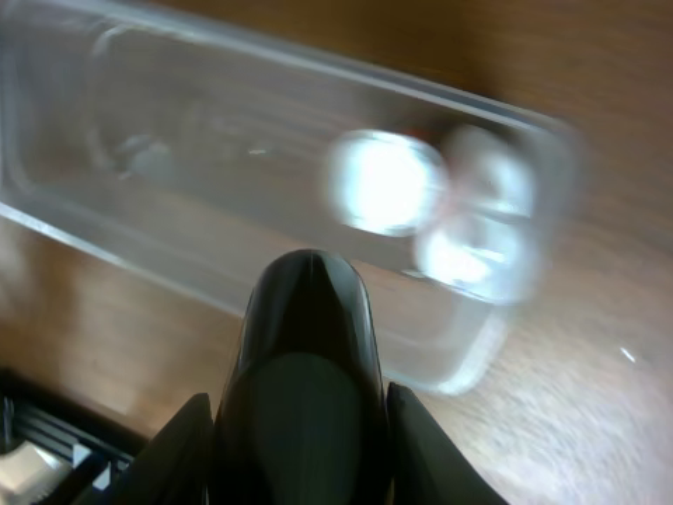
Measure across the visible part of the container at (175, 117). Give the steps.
Real size ≈ 20.2 cm
Edge pixels: (196, 296), (274, 39)
Size in pixels = √((274 − 196)² + (296 − 39)²) = 269 px
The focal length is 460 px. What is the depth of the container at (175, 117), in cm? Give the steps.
Distance = focal length × real size / size in pixels = 460 × 20.2 / 269 = 34.5 cm
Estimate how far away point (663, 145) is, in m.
0.236
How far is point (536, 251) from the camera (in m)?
0.275
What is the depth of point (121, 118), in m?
0.345
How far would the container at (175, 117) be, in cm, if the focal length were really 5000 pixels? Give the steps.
Distance = focal length × real size / size in pixels = 5000 × 20.2 / 269 = 375.5 cm
